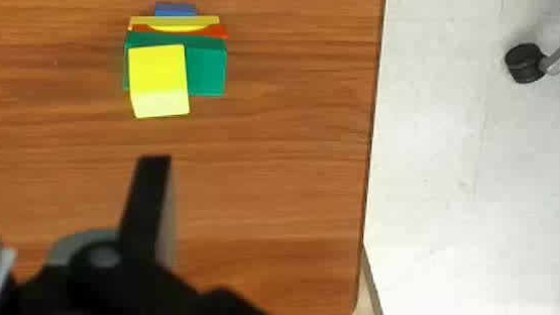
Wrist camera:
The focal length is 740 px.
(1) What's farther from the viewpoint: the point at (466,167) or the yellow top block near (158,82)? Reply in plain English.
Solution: Depth comparison of the point at (466,167) and the yellow top block near (158,82): the farther is the point at (466,167).
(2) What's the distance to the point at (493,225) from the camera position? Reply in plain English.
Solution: Looking through the camera, the point at (493,225) is about 4.8 feet away.
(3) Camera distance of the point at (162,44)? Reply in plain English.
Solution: In this image, the depth of the point at (162,44) is roughly 1.2 feet.
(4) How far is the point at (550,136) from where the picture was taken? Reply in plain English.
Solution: The range from the camera to the point at (550,136) is 4.6 feet.
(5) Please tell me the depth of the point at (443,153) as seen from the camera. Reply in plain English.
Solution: The image puts the point at (443,153) at a depth of 4.6 feet.
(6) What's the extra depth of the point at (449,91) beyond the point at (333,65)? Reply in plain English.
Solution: Depth-wise, the point at (449,91) exceeds the point at (333,65) by 2.6 feet.
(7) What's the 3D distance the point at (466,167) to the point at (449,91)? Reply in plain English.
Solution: The actual distance between the point at (466,167) and the point at (449,91) is close to 0.5 feet.
